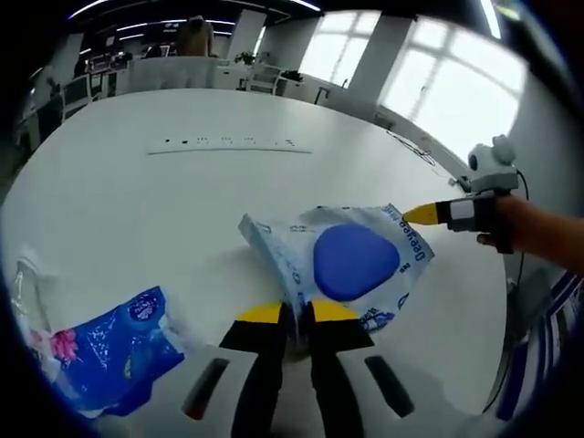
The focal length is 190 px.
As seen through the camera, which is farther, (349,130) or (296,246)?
(349,130)

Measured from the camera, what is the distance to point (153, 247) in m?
0.127

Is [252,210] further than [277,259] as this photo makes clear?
Yes

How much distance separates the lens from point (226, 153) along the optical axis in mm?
263

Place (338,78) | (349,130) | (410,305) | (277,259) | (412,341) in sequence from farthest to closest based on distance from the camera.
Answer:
(338,78) → (349,130) → (410,305) → (412,341) → (277,259)

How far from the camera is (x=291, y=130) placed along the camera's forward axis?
1.409 ft

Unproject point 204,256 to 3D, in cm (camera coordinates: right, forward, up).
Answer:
(-7.5, 14.1, -3.2)

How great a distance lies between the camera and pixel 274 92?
8.596ft

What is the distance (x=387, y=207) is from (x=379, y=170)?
221 millimetres

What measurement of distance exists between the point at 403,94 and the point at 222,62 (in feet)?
11.377

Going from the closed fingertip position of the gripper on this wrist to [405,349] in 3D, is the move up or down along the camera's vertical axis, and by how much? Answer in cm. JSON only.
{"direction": "down", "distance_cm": 7.3}

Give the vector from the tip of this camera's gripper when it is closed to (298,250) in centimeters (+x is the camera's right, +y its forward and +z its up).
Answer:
(0.4, 3.7, 2.2)

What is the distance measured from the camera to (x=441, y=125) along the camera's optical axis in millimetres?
1581

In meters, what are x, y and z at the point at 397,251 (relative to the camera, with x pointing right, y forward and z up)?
(0.116, 0.201, -0.040)

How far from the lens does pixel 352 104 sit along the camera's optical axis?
1348 millimetres

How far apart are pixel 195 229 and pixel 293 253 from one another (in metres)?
0.090

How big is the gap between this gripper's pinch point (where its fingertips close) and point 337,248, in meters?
0.068

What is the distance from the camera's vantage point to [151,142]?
22.9 centimetres

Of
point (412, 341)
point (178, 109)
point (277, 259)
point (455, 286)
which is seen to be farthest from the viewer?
point (178, 109)

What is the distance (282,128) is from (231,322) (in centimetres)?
41.6

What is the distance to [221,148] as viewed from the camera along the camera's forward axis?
0.885 ft

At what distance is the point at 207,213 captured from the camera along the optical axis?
0.174m

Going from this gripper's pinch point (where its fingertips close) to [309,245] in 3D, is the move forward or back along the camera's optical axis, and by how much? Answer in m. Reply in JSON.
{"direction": "forward", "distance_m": 0.046}

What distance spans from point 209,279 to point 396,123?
2664 millimetres

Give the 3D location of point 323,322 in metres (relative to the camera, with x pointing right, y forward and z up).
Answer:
(0.013, 0.085, -0.052)

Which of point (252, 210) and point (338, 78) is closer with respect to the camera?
point (252, 210)

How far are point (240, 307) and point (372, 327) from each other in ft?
0.351
